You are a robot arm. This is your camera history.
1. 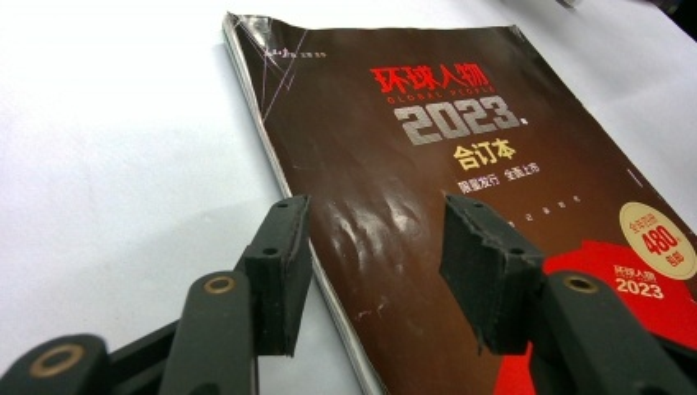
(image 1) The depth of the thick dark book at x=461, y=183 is 16.3 centimeters.
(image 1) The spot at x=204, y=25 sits 17.2 centimeters from the camera.
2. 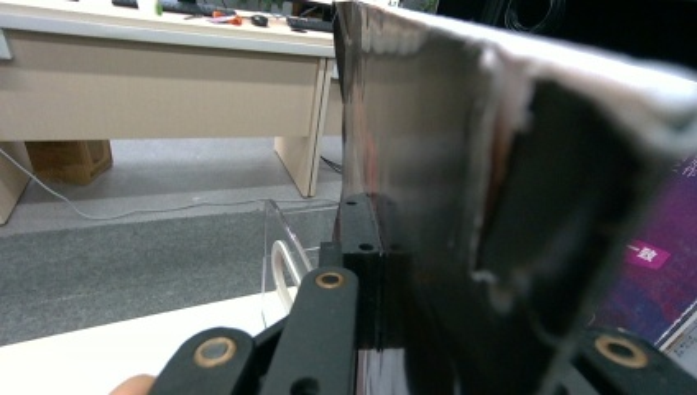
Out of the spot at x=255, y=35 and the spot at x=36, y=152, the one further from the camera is the spot at x=36, y=152.
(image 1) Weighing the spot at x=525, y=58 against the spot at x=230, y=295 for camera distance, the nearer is the spot at x=230, y=295.
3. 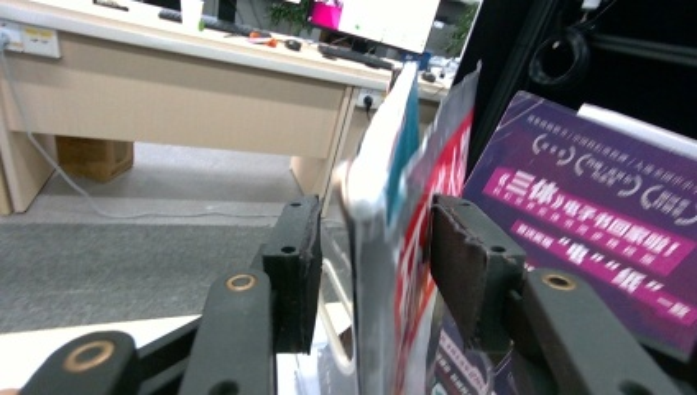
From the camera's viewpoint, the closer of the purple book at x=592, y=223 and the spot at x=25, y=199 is the purple book at x=592, y=223.
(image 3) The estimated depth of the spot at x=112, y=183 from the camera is 162.7 centimeters.
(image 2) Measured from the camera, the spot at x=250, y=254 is 139.5 centimeters away.
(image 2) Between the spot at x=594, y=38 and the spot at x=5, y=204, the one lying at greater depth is the spot at x=5, y=204.
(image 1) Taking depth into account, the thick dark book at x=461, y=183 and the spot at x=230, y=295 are 12.5 centimeters apart.
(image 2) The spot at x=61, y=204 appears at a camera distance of 143.9 centimeters.
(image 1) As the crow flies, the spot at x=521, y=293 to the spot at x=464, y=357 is 6.2 centimeters.
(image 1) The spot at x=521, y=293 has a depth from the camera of 7.1 centimeters.
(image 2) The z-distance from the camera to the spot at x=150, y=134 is 133.0 centimeters.
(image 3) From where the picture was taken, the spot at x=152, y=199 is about 160.5 centimeters away.
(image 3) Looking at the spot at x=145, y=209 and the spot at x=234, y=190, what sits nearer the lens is the spot at x=145, y=209.
